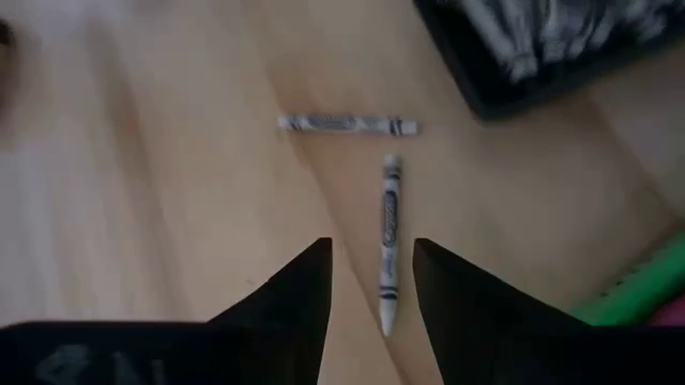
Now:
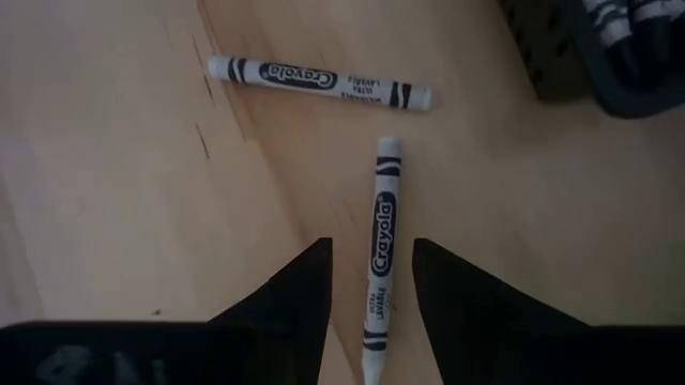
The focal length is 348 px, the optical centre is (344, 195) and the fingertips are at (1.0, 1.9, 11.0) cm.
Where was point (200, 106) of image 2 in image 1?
[275, 150]
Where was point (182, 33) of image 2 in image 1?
[263, 103]
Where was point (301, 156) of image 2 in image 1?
[338, 174]
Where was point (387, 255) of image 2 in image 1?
[392, 232]
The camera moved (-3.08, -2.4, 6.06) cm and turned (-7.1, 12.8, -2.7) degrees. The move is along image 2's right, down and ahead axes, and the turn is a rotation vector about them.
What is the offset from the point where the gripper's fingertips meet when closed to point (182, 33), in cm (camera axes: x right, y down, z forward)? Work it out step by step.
Match in image 1: (263, 103)
Lens distortion: small
Corrected for the turn = (263, 103) rotated by (7.1, -12.8, 2.7) degrees = (175, 39)
Parallax in x = 175 - 182 = -7 px, too small to triangulate
Depth ≈ 13.7 cm
Right of the camera ≈ -6.5 cm
Down from the camera ≈ -6.5 cm
From the fingertips = (right, down, depth) - fingertips = (-6.5, -6.5, 13.7) - (1.0, 1.9, 11.0) = (-7.5, -8.4, 2.7) cm
Between the fingers? no
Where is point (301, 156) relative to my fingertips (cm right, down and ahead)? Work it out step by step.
Match in image 1: (338, 174)
Lens distortion: small
Corrected for the turn = (338, 174) rotated by (7.1, -12.8, 2.7) degrees = (260, 127)
Parallax in x = 260 - 301 = -41 px
Pixels from centre = 260 - 344 = -84 px
Depth = (focal length * move right - pixels from centre * move ahead) / parallax = (348 * (-3.08) - (-84) * 6.06) / (-41) = (-1071.84 - (-509.04)) / (-41) = -562.8 / (-41) = 13.7 cm
Right of the camera = (x - centre x) * depth / focal length = (301 - 344) * 13.7 / 348 = -1.7 cm
Down from the camera = (y - centre y) * depth / focal length = (156 - 195) * 13.7 / 348 = -1.5 cm
From the fingertips = (right, down, depth) - fingertips = (-1.7, -1.5, 13.7) - (1.0, 1.9, 11.0) = (-2.7, -3.4, 2.7) cm
Between the fingers? no
